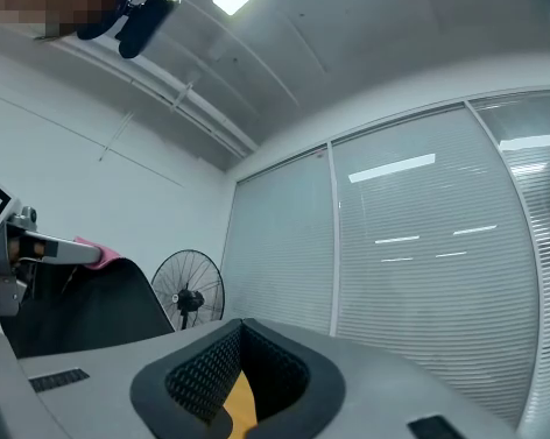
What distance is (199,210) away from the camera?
1677 millimetres

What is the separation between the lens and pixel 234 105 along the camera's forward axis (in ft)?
6.825

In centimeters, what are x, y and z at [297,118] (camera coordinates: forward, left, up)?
(168.7, -25.0, 102.8)

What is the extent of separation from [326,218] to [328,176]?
1.061ft

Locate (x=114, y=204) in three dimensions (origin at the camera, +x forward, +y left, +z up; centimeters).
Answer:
(106.0, 125.9, 14.5)

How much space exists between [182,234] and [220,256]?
1.377 feet

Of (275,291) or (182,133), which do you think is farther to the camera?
(182,133)

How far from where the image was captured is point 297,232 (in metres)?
1.214

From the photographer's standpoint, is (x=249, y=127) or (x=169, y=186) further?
(x=249, y=127)

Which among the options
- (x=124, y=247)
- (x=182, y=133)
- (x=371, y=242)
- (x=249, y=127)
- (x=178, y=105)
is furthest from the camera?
(x=249, y=127)

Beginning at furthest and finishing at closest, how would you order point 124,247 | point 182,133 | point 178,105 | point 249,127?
point 249,127, point 182,133, point 178,105, point 124,247

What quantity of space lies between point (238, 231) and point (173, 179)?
819mm

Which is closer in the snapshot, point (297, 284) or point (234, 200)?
point (297, 284)

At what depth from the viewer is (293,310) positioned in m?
1.001

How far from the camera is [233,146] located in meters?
1.801

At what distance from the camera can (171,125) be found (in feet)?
5.295

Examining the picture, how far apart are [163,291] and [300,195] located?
122.3cm

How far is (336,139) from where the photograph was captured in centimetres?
129.1

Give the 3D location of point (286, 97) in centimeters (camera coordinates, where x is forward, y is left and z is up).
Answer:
(199.1, -17.4, 152.0)

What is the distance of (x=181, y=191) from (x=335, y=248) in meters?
1.444

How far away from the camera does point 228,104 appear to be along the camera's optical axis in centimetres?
206.3

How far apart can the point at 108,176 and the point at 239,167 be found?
1.330 metres

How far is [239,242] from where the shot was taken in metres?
1.519
